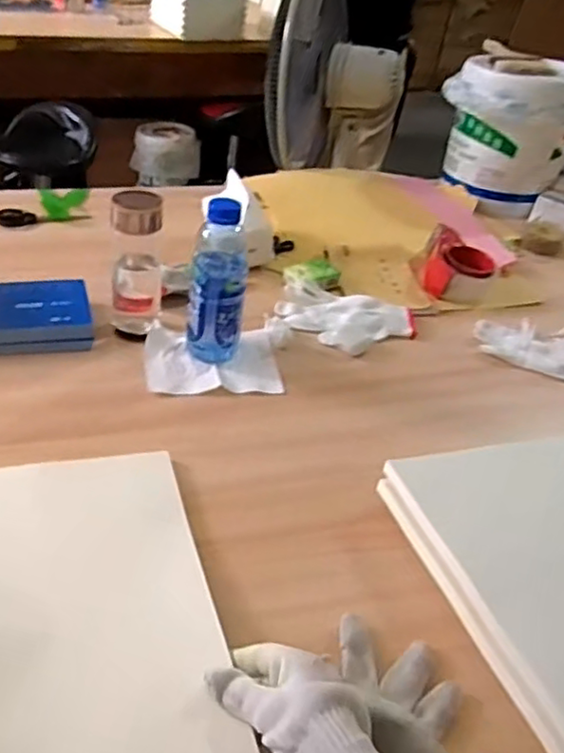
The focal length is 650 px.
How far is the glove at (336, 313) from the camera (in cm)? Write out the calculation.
Endpoints: (282, 293), (414, 335)
Actual size ≈ 20.1 cm
Apparent size = sqrt((414 - 282)^2 + (335 - 293)^2) = 139 px
Depth = focal length * actual size / apparent size = 650 * 20.1 / 139 = 94.0 cm
